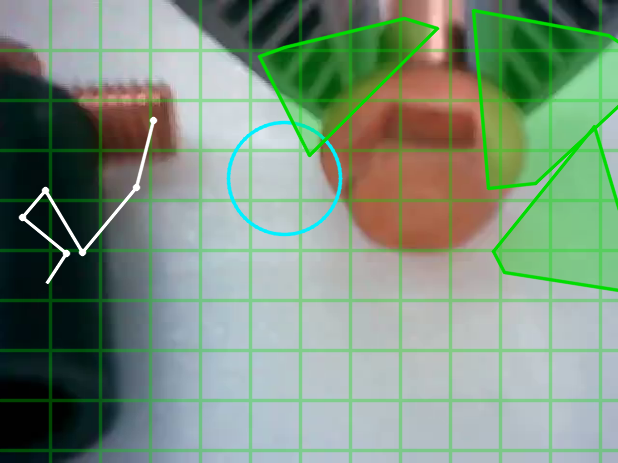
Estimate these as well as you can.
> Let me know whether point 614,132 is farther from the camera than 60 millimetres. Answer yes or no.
yes
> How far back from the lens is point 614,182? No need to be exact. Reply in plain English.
I'd estimate 112 millimetres.
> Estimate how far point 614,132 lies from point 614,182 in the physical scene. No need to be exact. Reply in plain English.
The distance is about 15 millimetres.
